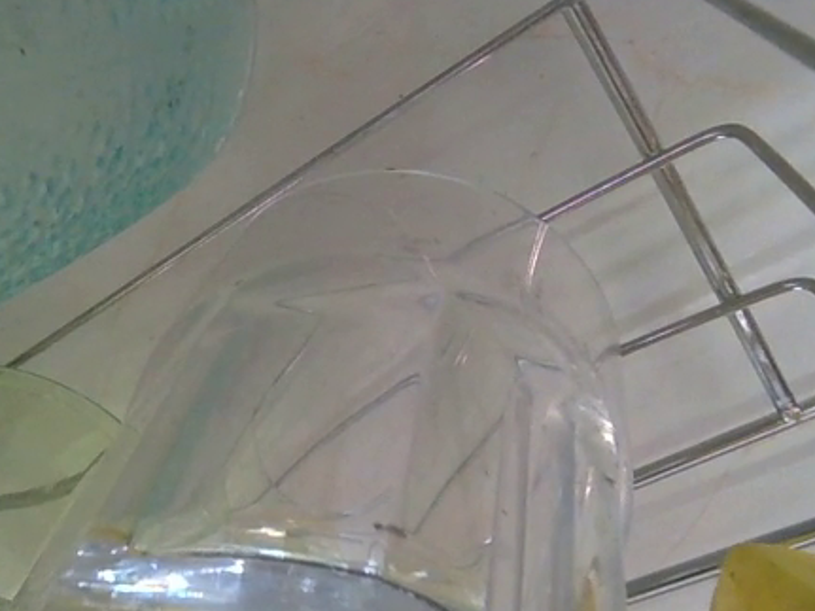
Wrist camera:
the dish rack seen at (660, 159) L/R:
right
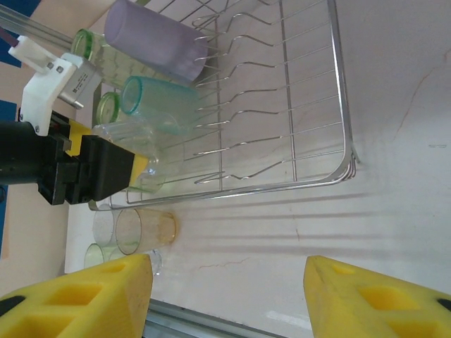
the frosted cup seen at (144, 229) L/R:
left
